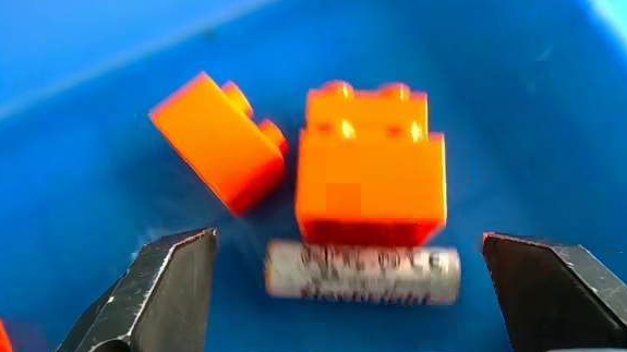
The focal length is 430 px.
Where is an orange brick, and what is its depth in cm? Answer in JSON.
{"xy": [372, 180], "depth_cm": 9.8}
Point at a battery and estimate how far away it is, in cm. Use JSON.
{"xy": [361, 274], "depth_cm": 10.8}
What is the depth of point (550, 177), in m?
0.119
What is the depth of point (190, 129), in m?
0.112
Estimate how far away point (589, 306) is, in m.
0.068
